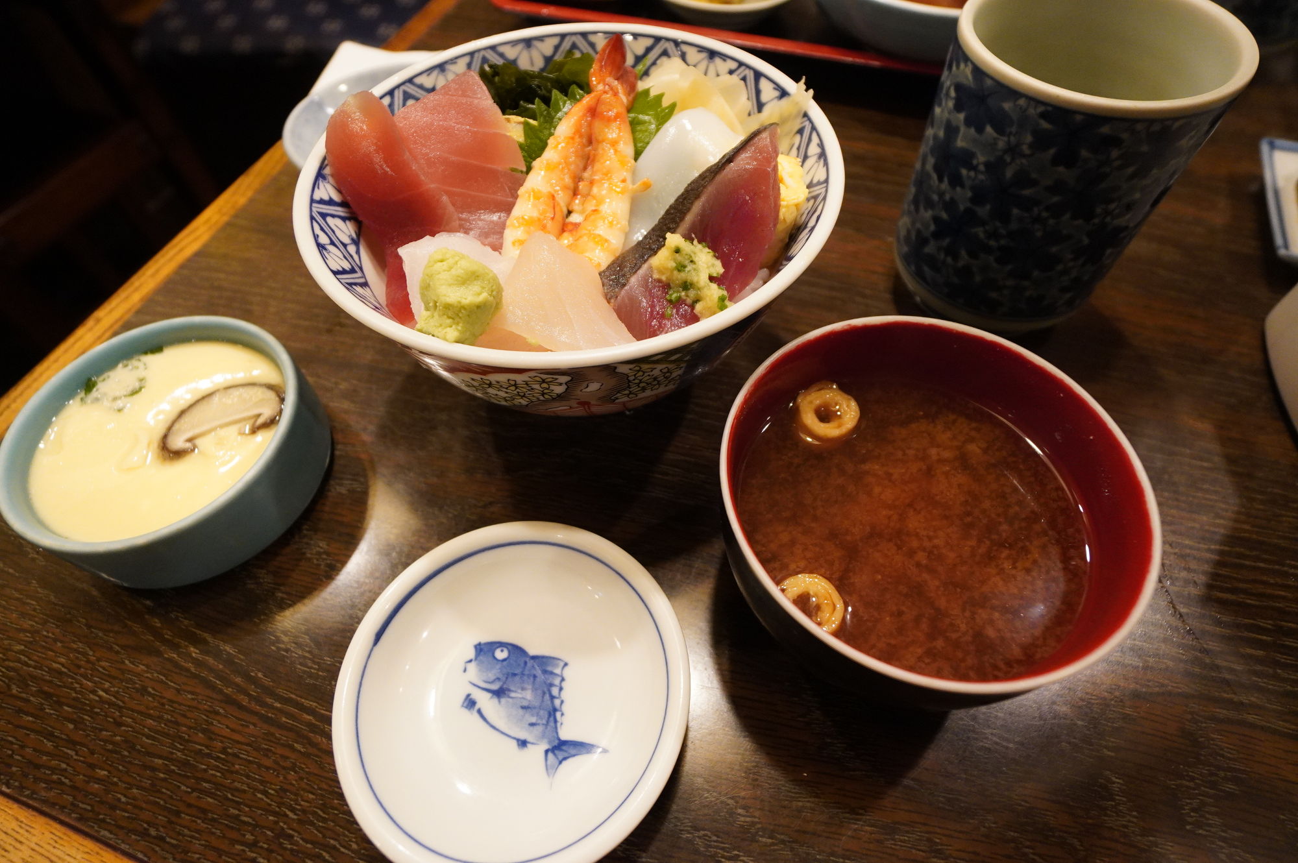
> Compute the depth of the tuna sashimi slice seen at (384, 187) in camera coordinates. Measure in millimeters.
240 millimeters
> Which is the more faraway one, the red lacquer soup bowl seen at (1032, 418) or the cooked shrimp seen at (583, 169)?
the cooked shrimp
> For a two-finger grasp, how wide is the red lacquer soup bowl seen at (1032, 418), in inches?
4.6 inches
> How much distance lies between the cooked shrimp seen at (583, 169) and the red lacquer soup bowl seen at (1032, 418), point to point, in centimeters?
16.1 centimeters
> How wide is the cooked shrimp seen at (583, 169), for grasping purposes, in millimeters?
30 millimeters
